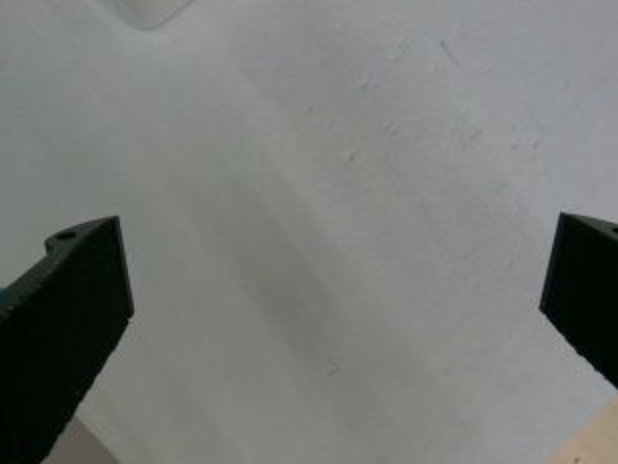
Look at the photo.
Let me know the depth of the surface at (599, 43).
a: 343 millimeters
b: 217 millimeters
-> b
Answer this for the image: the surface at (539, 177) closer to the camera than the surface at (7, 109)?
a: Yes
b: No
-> b
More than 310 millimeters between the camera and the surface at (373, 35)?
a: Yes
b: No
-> b
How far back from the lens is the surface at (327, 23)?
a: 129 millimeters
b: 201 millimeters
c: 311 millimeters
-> b
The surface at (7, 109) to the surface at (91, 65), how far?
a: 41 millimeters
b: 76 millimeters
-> a
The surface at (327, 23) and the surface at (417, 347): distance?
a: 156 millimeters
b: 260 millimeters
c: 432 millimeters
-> a
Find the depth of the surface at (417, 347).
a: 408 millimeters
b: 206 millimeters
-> b
